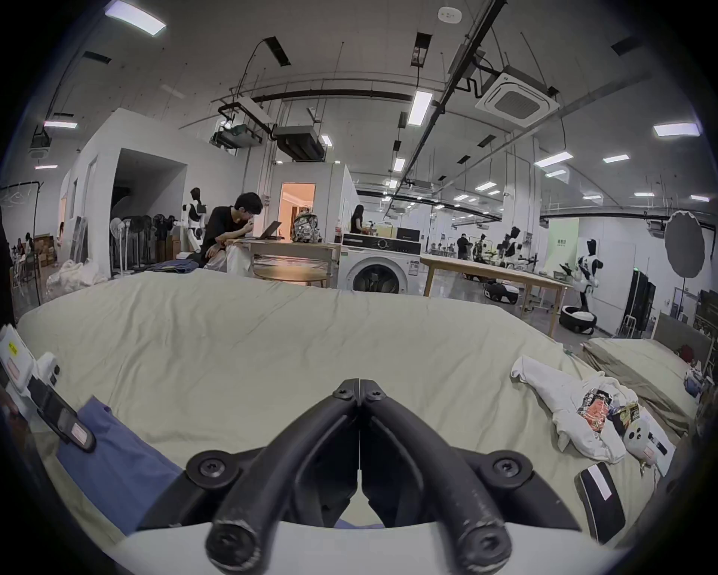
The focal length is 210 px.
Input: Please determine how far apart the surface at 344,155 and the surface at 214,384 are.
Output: around 9.26 m
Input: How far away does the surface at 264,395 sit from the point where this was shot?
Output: around 0.30 m
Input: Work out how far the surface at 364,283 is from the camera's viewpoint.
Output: around 1.60 m
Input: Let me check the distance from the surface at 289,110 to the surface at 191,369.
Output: around 7.68 m
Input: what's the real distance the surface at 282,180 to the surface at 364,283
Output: around 6.12 m
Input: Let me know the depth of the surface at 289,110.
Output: around 5.00 m
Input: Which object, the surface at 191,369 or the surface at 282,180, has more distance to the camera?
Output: the surface at 282,180
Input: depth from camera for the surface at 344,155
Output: around 7.65 m
